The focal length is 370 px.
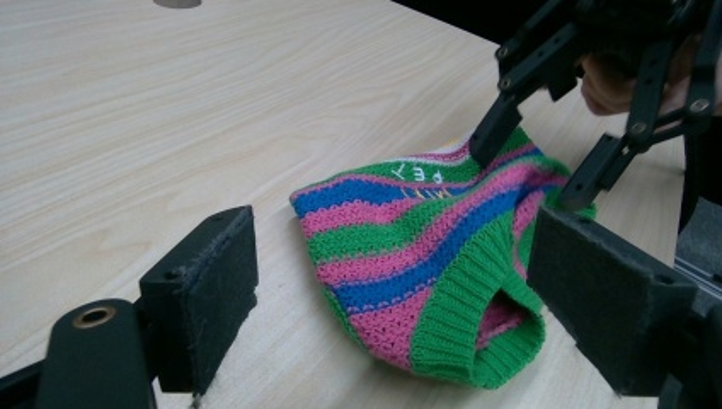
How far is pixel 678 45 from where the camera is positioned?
6.95 inches

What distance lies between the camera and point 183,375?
6.8 centimetres

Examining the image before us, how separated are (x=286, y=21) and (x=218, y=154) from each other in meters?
0.241

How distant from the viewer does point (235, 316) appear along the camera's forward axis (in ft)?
0.275

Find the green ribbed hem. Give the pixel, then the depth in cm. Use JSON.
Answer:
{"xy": [464, 326], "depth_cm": 14.5}

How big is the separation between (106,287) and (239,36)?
0.286 meters

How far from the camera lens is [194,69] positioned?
31.3 cm

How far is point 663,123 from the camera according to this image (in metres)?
0.167

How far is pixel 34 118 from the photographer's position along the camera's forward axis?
241mm

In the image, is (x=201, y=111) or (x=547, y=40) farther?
(x=201, y=111)

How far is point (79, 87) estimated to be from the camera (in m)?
0.271

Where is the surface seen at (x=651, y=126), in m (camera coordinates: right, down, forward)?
(0.131, -0.035, 0.166)

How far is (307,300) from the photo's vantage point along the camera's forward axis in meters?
0.181

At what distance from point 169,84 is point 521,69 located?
10.13 inches

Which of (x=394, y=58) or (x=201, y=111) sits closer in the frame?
(x=201, y=111)

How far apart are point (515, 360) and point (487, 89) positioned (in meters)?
0.287

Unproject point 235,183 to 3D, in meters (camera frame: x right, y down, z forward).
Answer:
(-0.077, -0.013, 0.228)

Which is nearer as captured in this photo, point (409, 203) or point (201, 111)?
point (409, 203)
